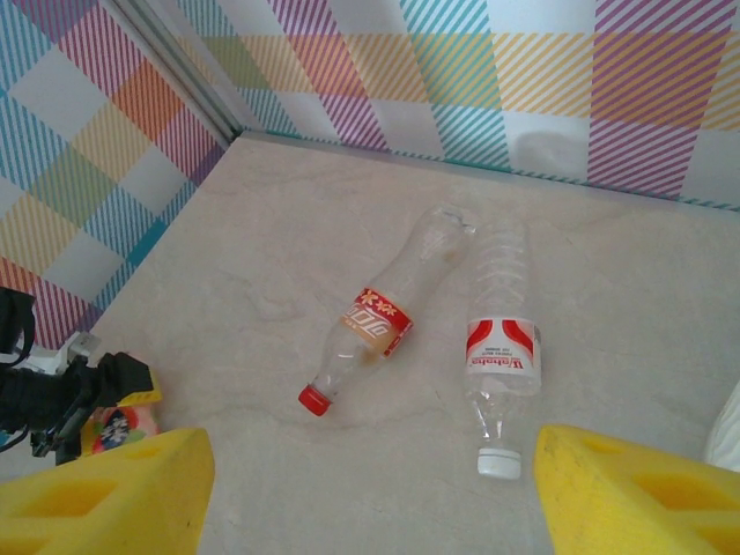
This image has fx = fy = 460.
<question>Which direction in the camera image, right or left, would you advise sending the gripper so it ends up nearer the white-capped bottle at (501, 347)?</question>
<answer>right</answer>
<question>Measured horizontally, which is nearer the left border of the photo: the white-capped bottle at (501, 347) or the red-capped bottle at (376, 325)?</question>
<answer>the red-capped bottle</answer>
